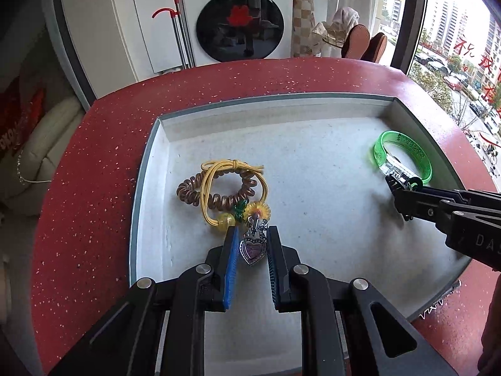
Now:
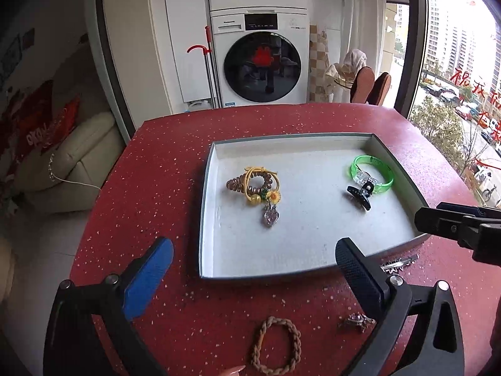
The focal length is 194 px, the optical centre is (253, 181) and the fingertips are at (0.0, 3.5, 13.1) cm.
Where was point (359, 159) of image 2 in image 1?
[385, 136]
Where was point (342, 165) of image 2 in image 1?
[360, 144]
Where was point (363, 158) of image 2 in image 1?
[389, 134]
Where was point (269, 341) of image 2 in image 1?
out of view
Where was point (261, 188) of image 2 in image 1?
[236, 196]
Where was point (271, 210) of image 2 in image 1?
[254, 235]
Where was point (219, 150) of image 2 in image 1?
[169, 128]
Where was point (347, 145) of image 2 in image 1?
[361, 112]
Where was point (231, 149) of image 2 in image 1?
[187, 124]
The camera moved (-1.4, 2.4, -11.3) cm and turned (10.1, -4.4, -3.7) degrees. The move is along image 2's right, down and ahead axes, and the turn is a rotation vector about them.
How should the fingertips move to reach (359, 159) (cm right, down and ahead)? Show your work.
In image 1: (385, 136)
Lens distortion: too large to triangulate
Depth ≈ 28.3 cm
Right of the camera ≈ 17.5 cm
Down from the camera ≈ -3.7 cm
From the fingertips = (right, down, depth) − fingertips = (17.5, -3.7, 28.3) − (0.0, 3.5, 13.1) = (17.5, -7.2, 15.2) cm
If I closed now, would that point be between the fingertips? no
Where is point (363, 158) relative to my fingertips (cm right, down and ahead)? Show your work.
In image 1: (389, 134)
Lens distortion: too large to triangulate
Depth ≈ 28.4 cm
Right of the camera ≈ 18.4 cm
Down from the camera ≈ -3.9 cm
From the fingertips = (right, down, depth) − fingertips = (18.4, -3.9, 28.4) − (0.0, 3.5, 13.1) = (18.4, -7.4, 15.3) cm
If I closed now, would that point be between the fingertips? no
